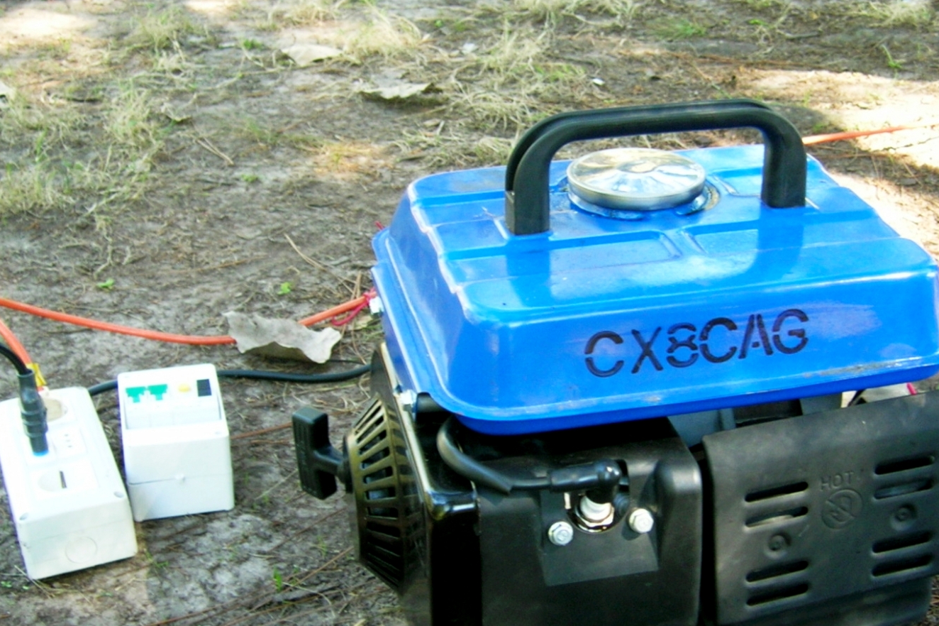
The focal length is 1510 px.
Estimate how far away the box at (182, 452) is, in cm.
121.0
